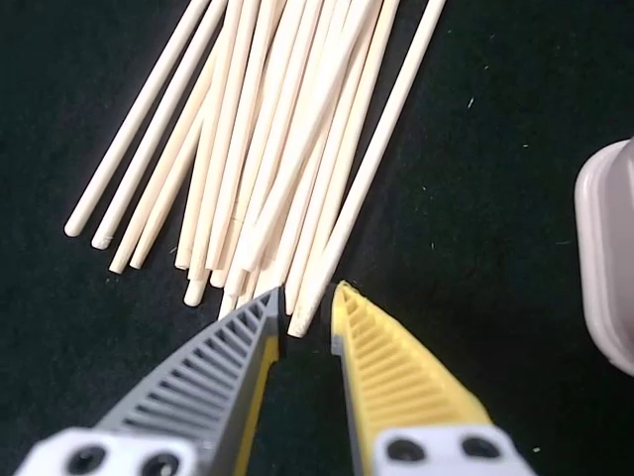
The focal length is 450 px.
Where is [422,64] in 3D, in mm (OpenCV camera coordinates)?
(40, -58, 157)

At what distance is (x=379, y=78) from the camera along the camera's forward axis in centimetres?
15.9

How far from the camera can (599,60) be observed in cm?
14.7

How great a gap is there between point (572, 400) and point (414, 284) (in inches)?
2.12

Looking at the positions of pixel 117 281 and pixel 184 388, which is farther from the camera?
pixel 117 281

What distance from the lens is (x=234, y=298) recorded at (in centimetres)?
14.9

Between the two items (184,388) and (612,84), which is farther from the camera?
(612,84)

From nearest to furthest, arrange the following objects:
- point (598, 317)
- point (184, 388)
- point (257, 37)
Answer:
point (184, 388), point (598, 317), point (257, 37)

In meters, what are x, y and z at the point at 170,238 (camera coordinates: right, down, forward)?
(-0.048, 0.002, 0.160)

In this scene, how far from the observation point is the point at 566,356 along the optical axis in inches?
5.18

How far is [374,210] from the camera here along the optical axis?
150 millimetres

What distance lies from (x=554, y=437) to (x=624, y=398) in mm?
23

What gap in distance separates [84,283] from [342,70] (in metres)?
0.118

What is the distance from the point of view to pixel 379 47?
0.157 m

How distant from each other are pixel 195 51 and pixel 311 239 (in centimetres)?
8.6

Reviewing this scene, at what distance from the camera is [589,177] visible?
0.448ft

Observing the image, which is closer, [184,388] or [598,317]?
[184,388]

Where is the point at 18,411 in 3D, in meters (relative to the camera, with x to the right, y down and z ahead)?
(-0.100, 0.062, 0.157)

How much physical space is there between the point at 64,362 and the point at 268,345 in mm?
87

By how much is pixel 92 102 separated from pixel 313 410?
0.142 meters

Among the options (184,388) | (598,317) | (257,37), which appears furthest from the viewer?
(257,37)

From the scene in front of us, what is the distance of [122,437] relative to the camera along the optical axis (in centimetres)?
7.5

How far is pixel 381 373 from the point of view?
0.088 metres
